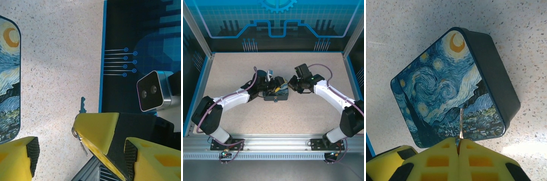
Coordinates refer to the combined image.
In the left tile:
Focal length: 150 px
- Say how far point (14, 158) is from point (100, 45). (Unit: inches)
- It comes to 23.6 inches.
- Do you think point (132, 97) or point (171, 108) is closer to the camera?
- Point (171, 108) is nearer the lens.
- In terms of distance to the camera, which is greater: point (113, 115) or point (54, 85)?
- Point (54, 85) sits farther back.
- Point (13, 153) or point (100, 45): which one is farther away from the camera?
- Point (100, 45) is farther.
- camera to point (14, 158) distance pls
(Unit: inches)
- It's 2.4 inches away.
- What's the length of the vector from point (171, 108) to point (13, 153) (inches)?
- That's roughly 6.4 inches.
